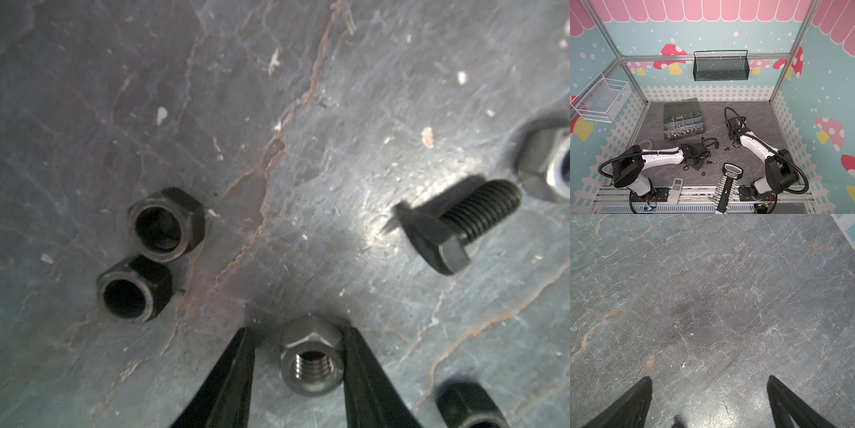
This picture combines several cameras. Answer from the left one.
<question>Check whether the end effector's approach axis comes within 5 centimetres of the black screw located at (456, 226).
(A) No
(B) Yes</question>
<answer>(A)</answer>
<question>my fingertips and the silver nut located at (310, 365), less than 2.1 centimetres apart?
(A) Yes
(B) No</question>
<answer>(A)</answer>
